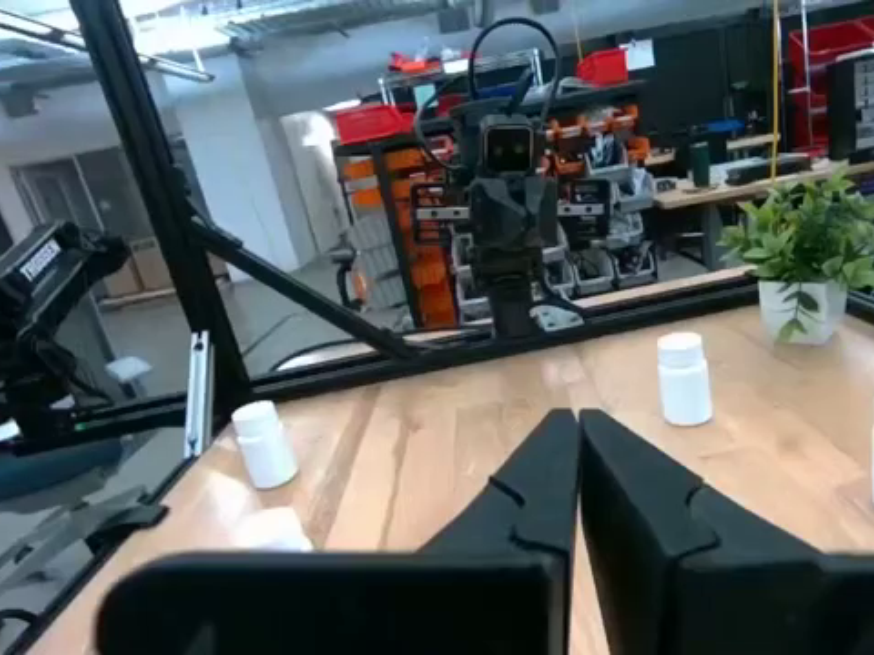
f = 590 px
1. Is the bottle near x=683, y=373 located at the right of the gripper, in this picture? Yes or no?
Yes
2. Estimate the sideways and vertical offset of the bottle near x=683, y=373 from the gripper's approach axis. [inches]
Right: 4.9 inches / down: 5.6 inches
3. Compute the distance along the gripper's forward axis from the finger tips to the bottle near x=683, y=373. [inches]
13.1 inches
